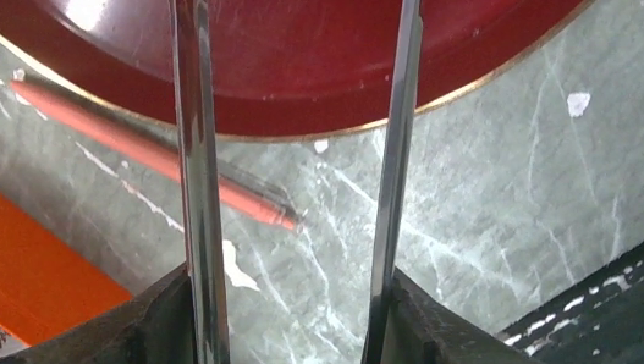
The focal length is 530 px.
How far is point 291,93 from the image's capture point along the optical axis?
8.77 inches

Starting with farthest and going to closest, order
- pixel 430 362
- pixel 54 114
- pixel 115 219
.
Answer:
pixel 115 219, pixel 54 114, pixel 430 362

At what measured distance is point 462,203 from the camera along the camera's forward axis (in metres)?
0.24

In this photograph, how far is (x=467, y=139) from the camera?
0.23 metres

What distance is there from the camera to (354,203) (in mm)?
247

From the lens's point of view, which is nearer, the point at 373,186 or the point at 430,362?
the point at 430,362

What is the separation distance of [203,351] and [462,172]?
0.477 ft

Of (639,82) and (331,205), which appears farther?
(331,205)

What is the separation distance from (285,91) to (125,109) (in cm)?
6.5

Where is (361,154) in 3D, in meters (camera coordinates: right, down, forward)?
(0.017, -0.012, 0.236)

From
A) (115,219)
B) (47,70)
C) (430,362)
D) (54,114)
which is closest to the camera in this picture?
(430,362)

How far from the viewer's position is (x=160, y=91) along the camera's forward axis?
0.22 m

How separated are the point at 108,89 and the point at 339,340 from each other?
171mm

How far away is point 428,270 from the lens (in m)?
0.26

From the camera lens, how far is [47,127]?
0.821ft

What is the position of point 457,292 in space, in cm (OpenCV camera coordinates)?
(6.7, 5.5, 26.1)

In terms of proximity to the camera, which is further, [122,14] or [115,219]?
[115,219]

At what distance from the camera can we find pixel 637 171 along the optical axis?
0.733 ft

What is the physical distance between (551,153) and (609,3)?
2.40 inches

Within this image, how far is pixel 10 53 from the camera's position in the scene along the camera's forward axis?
0.775 feet

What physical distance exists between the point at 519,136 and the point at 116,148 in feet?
0.58

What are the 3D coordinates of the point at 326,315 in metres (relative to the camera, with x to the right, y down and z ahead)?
(0.002, 0.071, 0.277)

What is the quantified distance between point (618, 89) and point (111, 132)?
0.704 ft
